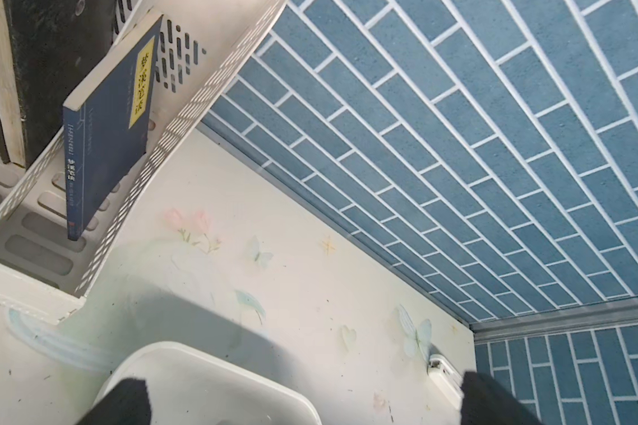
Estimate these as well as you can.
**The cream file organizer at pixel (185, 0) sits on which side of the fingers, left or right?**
left

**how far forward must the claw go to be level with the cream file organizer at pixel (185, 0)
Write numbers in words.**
thirty-four centimetres

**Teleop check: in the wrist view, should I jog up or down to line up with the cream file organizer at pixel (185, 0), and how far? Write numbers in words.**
six centimetres up

